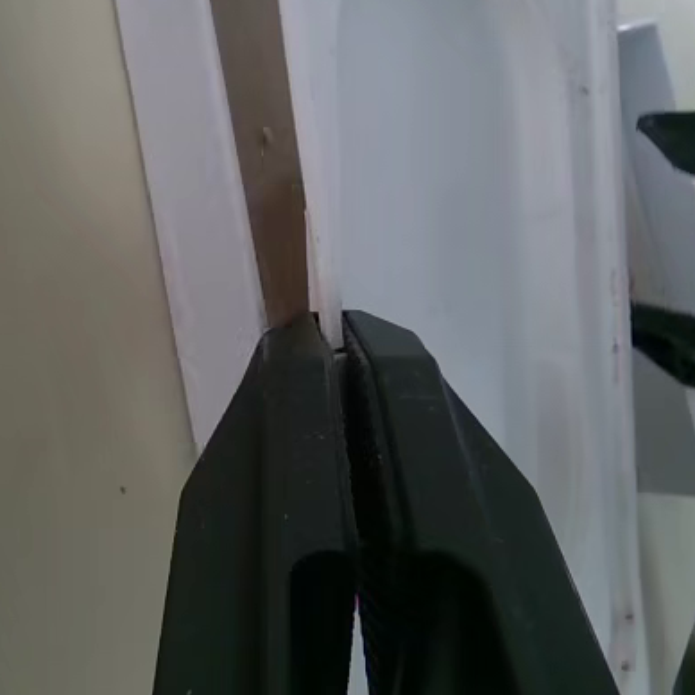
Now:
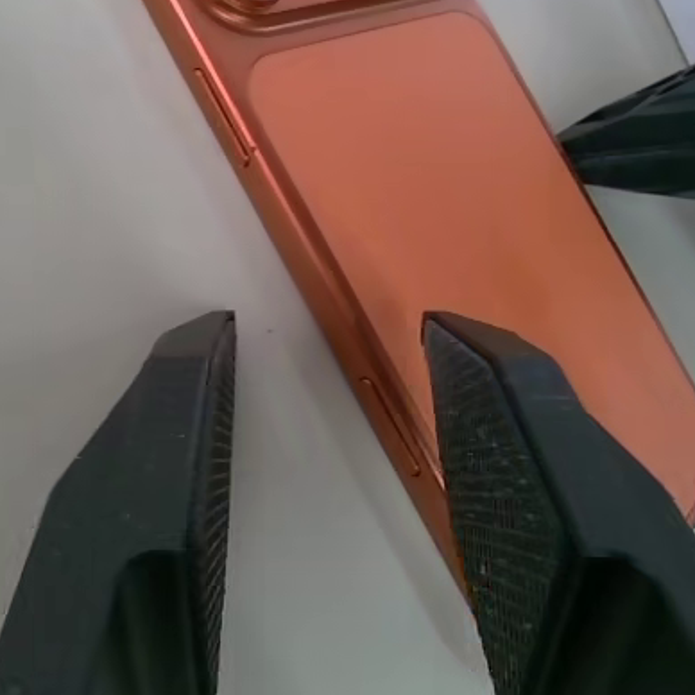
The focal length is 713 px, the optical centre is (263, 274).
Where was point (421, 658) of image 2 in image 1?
out of view
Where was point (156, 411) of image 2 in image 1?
on the gripper
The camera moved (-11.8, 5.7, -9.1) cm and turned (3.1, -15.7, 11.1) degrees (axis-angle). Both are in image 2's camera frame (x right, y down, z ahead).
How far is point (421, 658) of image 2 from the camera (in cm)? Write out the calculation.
Same point in image 1: out of view, so can't triangulate
Depth by eye ≈ 10.4 cm
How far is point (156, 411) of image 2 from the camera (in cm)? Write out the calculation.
Same point in image 1: it moves with the camera, so can't triangulate
Depth by eye ≈ 7.0 cm
